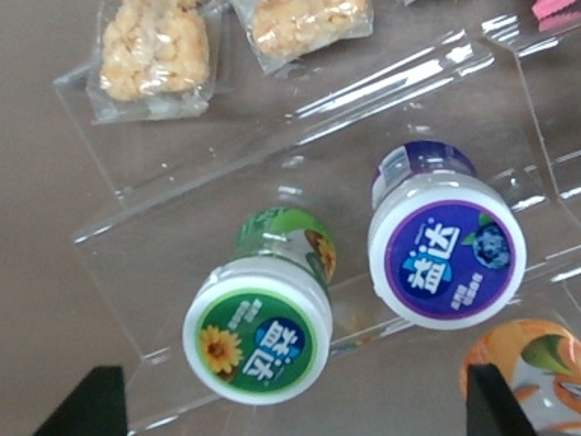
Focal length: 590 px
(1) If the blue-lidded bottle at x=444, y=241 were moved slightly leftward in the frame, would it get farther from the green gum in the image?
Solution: no
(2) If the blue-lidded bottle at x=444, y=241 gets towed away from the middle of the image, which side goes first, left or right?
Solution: right
